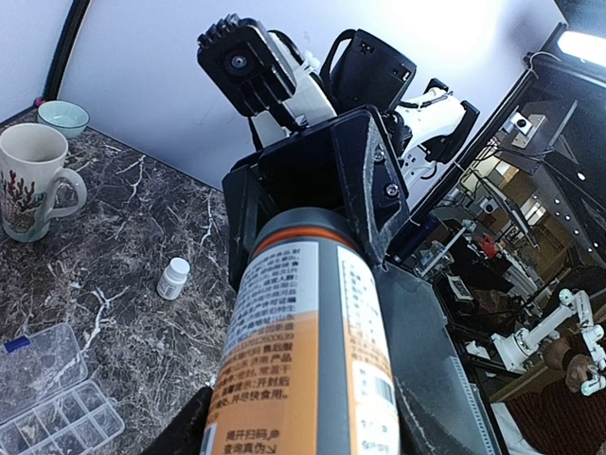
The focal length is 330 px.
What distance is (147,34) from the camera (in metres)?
0.574

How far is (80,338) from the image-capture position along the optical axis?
307 mm

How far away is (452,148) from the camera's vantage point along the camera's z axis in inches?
18.67

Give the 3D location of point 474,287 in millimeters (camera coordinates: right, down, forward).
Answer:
(2031, 661, 3256)

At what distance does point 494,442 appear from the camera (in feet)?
1.855

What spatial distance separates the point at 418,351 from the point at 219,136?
687mm

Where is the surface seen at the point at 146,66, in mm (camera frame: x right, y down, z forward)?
(-335, -364, 616)

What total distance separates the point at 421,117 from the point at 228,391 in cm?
38.8

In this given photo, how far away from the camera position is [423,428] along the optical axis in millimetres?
64

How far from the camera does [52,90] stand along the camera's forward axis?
59.1 centimetres

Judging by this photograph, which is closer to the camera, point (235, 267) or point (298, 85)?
point (235, 267)

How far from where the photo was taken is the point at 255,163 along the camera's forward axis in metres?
0.196

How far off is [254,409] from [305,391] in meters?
0.012

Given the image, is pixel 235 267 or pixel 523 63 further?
pixel 523 63

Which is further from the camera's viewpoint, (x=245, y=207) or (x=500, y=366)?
(x=500, y=366)

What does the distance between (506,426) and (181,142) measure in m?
1.221

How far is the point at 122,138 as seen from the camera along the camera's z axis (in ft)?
2.304
